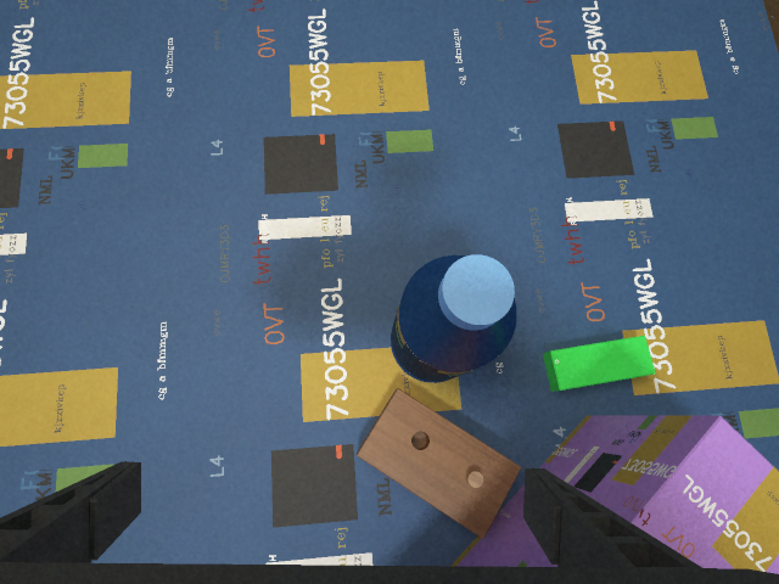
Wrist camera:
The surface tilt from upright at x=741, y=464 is 90 degrees.
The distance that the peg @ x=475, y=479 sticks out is 0.8 cm.
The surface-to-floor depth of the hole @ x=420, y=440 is 1.5 cm.
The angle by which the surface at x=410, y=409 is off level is 0 degrees.
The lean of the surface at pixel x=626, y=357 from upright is 90 degrees.
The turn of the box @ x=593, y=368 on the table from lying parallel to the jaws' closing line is 11 degrees.
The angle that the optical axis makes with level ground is 76 degrees.
